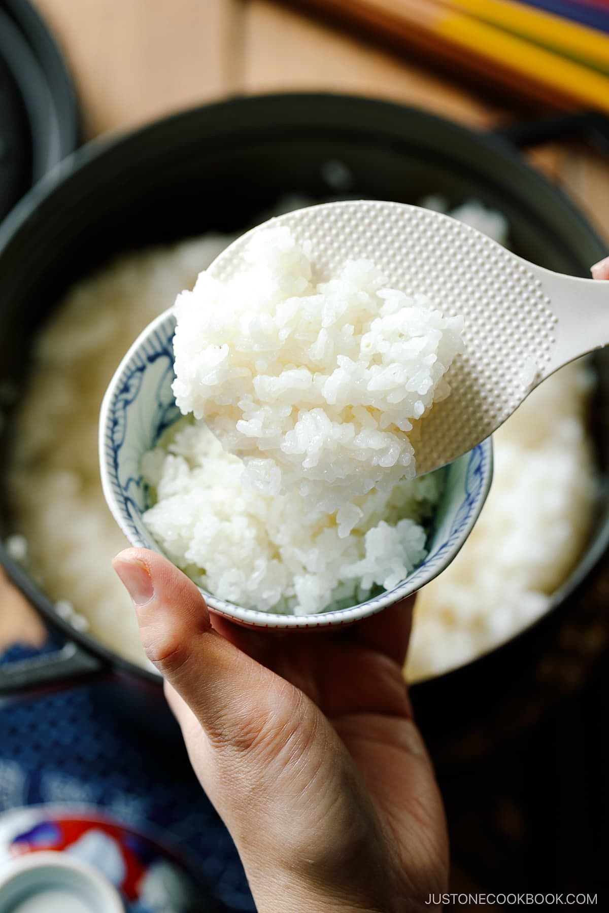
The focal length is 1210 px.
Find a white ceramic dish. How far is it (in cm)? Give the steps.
Location: (157, 410)
Endpoints: (100, 418), (453, 558)
Apparent size = sqrt((453 - 100)**2 + (558 - 418)**2) = 380 px
Real size ~ 11.0 cm
Depth = focal length * real size / apparent size = 1210 * 11.0 / 380 = 35.0 cm
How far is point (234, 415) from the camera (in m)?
0.335
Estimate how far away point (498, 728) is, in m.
0.505
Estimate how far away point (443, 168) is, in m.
0.537
